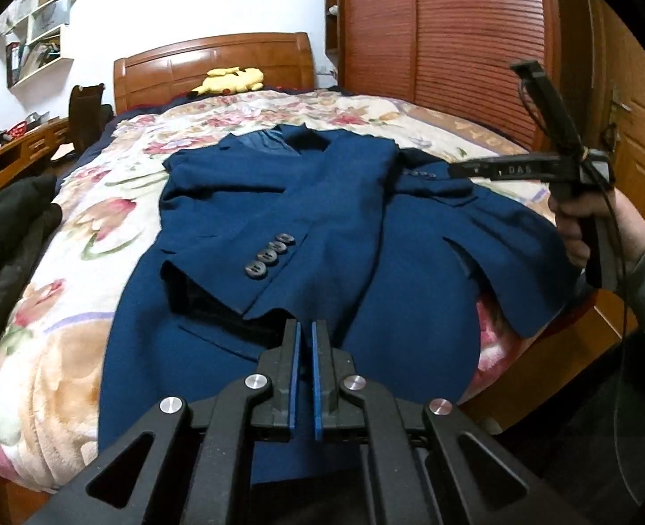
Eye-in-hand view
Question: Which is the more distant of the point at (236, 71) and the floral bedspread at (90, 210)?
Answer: Checking the point at (236, 71) against the floral bedspread at (90, 210), the farther from the camera turns out to be the point at (236, 71).

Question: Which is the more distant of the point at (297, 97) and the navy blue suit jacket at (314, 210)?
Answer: Checking the point at (297, 97) against the navy blue suit jacket at (314, 210), the farther from the camera turns out to be the point at (297, 97).

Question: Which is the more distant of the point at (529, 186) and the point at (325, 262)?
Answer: Checking the point at (529, 186) against the point at (325, 262), the farther from the camera turns out to be the point at (529, 186).

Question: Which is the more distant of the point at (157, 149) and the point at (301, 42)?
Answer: Checking the point at (157, 149) against the point at (301, 42), the farther from the camera turns out to be the point at (301, 42).

